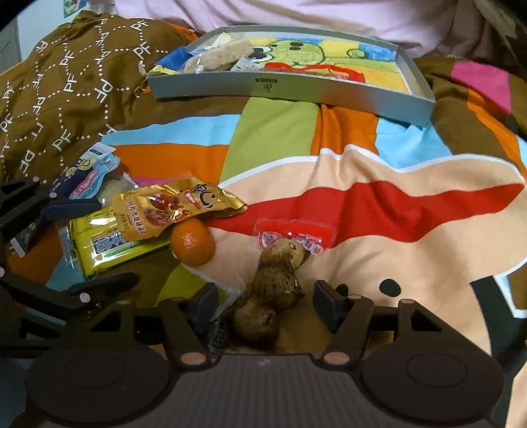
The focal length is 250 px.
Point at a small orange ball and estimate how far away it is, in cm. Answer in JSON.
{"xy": [191, 238], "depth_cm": 16.6}
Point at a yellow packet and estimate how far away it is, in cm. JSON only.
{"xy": [101, 249], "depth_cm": 16.1}
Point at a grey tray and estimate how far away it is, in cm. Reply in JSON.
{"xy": [412, 107], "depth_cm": 19.3}
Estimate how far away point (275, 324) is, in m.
0.12
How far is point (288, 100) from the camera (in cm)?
23.6
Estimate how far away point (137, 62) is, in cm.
27.3
